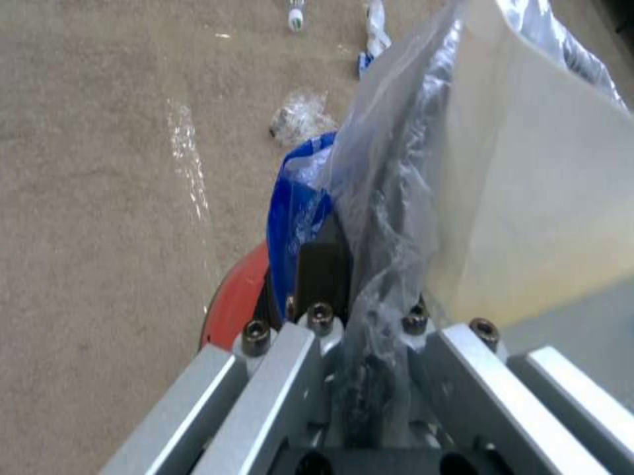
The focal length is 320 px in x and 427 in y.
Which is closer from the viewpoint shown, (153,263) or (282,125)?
(153,263)

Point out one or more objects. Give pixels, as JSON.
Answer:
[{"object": "clear-and-blue bag", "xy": [304, 197]}]

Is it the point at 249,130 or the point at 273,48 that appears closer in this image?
the point at 249,130

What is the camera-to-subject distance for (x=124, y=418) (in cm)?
39.4

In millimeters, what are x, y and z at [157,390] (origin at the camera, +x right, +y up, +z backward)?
(-206, -151, -418)

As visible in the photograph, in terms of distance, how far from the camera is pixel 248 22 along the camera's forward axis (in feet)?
2.253

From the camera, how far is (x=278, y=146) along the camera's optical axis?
0.620 metres

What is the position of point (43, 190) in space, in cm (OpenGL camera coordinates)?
(-36.6, 4.4, -43.2)

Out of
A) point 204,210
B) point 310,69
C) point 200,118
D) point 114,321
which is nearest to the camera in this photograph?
point 114,321

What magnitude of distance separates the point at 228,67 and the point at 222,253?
0.957ft

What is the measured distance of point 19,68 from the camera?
18.38 inches

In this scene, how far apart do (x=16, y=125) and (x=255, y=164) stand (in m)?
0.336

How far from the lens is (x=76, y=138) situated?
47.0cm

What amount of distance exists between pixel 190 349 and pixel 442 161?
1.396 feet

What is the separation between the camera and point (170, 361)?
1.421 ft

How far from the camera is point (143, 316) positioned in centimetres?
43.5

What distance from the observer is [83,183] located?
0.455m

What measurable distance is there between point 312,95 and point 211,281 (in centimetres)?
37.9
